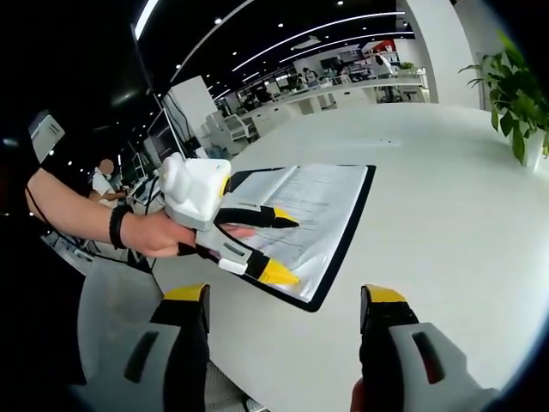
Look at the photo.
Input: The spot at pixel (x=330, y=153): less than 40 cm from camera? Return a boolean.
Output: False
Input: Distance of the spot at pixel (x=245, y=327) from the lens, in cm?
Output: Estimated at 19.6 cm.
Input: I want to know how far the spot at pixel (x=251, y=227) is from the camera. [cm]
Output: Looks like 28.1 cm.
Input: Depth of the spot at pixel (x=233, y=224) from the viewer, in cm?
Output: About 26.1 cm.
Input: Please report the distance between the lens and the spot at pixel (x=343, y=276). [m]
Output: 0.205 m.
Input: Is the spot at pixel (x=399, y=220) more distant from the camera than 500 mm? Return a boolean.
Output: False
